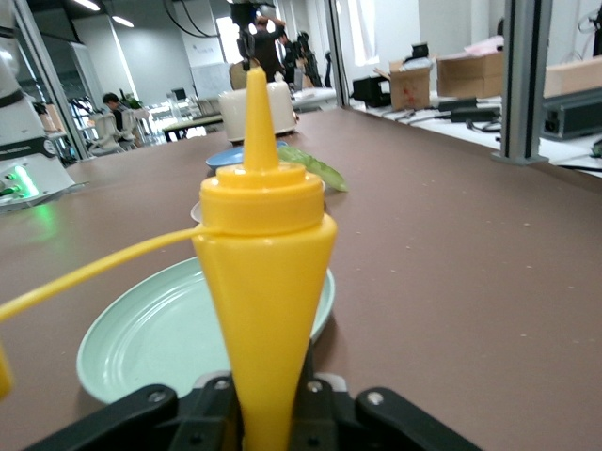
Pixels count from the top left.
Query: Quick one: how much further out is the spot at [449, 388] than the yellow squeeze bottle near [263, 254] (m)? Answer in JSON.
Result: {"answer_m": 0.114}
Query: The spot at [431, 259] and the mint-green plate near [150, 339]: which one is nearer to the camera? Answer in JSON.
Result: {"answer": "mint-green plate near [150, 339]"}
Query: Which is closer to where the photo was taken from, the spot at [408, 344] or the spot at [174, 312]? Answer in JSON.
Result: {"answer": "spot at [408, 344]"}
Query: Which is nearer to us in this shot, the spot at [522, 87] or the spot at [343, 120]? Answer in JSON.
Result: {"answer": "spot at [522, 87]"}
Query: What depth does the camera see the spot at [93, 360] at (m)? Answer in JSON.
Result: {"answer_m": 0.258}
